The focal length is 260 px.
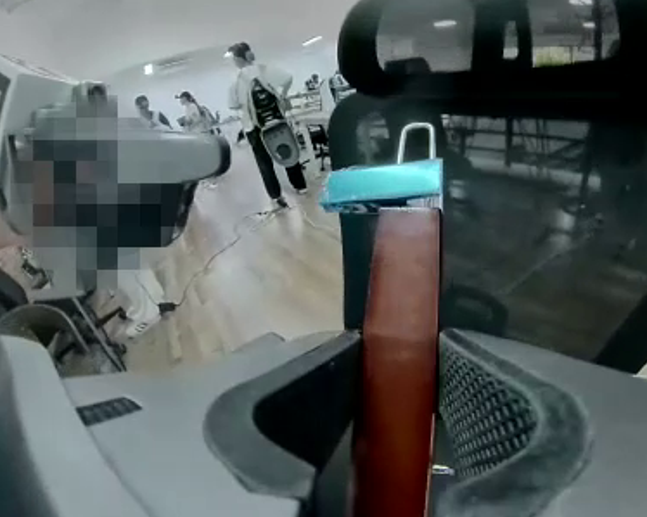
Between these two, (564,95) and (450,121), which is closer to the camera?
(564,95)

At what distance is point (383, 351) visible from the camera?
11.0 cm

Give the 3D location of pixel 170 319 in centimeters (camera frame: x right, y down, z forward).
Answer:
(-101.6, 41.9, 175.2)

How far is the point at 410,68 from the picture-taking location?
231 millimetres

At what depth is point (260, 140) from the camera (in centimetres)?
255.3

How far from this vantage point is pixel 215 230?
2.700m

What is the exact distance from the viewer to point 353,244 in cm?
43.9

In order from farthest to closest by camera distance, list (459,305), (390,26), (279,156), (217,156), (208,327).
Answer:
(279,156)
(208,327)
(459,305)
(390,26)
(217,156)

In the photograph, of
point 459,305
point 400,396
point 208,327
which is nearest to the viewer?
point 400,396

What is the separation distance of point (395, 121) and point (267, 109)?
245.9cm

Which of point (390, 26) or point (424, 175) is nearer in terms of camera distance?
point (424, 175)

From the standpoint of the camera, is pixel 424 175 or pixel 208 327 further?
pixel 208 327

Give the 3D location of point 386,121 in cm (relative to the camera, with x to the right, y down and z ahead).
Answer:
(7.6, -17.6, 30.3)

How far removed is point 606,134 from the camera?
0.378 ft

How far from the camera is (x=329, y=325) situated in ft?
4.547

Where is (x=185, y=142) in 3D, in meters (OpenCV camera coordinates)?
(-0.072, -0.054, 0.124)

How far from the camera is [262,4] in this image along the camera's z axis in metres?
3.692

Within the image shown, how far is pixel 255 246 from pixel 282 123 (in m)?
1.181

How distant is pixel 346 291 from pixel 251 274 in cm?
155.0

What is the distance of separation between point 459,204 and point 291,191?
9.750 feet

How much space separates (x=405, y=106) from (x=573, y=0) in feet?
0.695

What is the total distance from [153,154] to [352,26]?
284mm

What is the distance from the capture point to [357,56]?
26.4 cm
